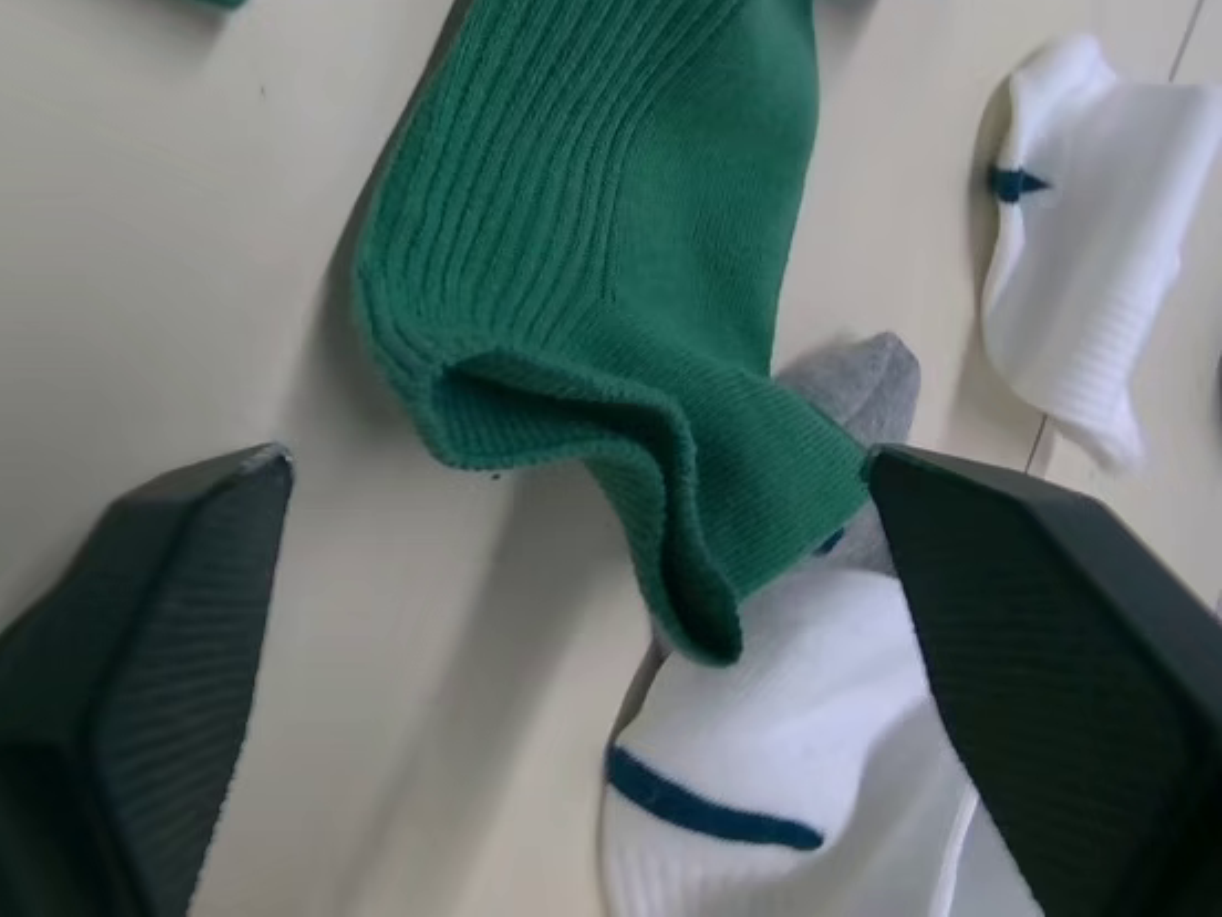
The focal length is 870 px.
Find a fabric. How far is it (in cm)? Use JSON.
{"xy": [1105, 158], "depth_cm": 22.1}
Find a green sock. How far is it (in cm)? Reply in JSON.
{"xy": [574, 242], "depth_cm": 12.0}
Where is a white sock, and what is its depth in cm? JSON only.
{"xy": [791, 782], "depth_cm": 14.2}
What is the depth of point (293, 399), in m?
0.099
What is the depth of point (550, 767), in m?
0.142
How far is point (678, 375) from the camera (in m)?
0.128
